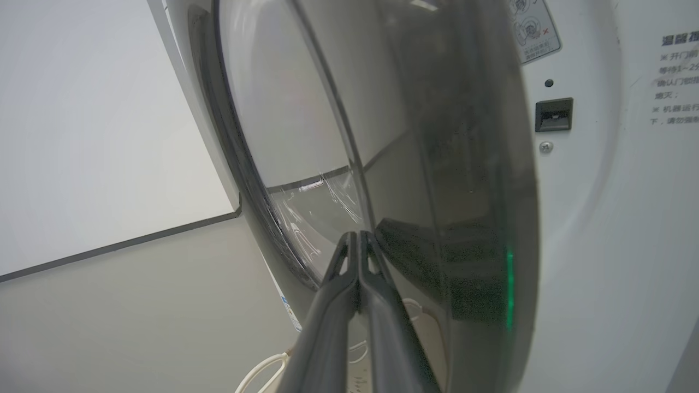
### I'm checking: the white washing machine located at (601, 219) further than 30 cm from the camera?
No.

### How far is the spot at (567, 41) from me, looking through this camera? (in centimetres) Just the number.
15.1

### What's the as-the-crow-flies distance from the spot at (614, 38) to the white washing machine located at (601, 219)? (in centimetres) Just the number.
10.7

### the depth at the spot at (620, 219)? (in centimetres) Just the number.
15.9

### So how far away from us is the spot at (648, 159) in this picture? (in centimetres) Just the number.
13.9

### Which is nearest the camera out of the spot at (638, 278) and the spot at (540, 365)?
spot at (638, 278)

